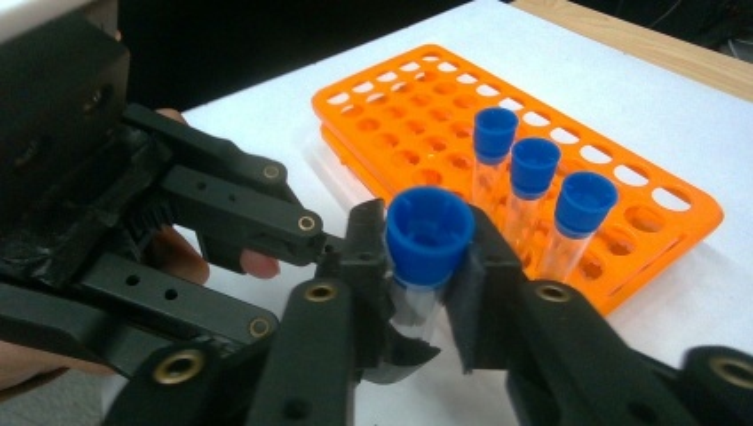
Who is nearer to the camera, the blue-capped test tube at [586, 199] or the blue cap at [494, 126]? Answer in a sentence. Between the blue cap at [494, 126] and the blue-capped test tube at [586, 199], the nearer to the camera turns out to be the blue-capped test tube.
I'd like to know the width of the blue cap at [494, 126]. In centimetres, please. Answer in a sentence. The blue cap at [494, 126] has a width of 1.5 cm.
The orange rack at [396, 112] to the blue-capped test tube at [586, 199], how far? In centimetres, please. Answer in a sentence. distance from the orange rack at [396, 112] to the blue-capped test tube at [586, 199] is roughly 18.1 cm
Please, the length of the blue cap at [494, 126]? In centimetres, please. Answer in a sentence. The estimate for the length of the blue cap at [494, 126] is 2.2 cm.
